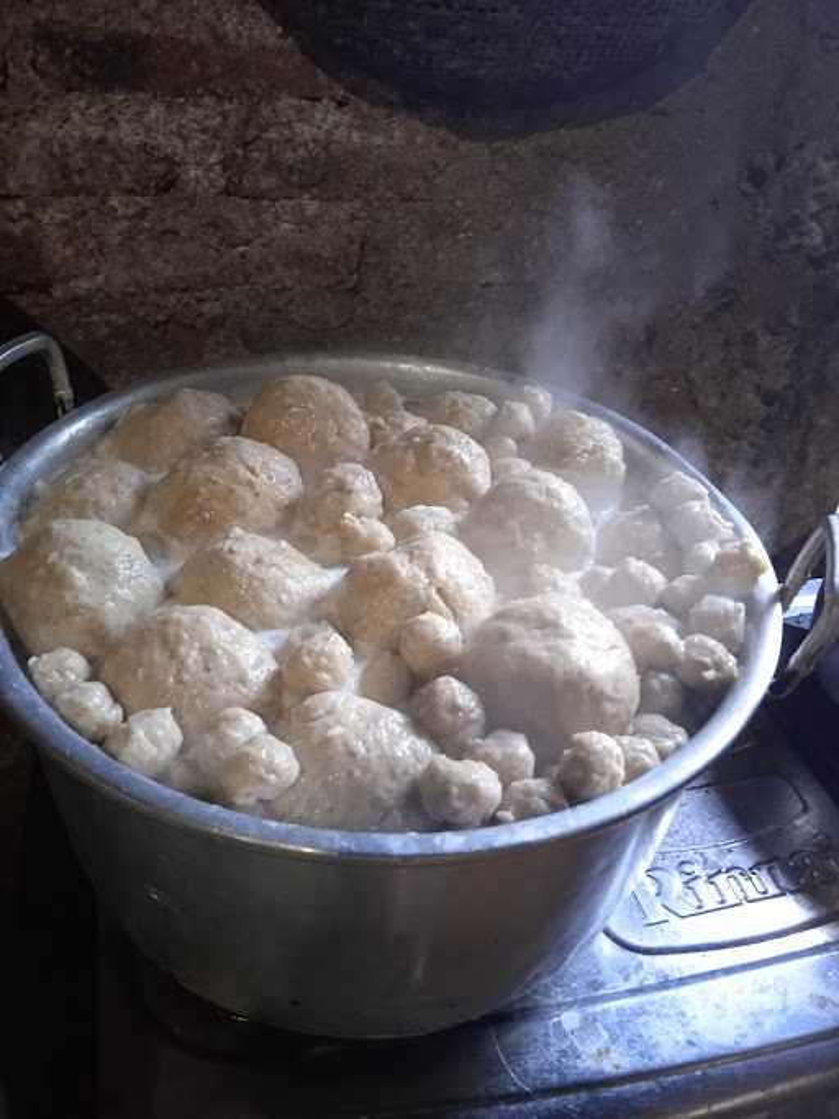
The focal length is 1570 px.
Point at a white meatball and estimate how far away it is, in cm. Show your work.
Location: (190, 665)
Endpoints: (102, 664), (276, 667)
Size in the image = √((276 − 102)² + (667 − 664)²) = 174 px
Actual size ≈ 7.2 cm
Distance from the camera = focal length × actual size / size in the image = 1570 × 7.2 / 174 = 65.0 cm
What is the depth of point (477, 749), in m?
0.637
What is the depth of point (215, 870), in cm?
60.7
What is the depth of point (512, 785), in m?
0.625
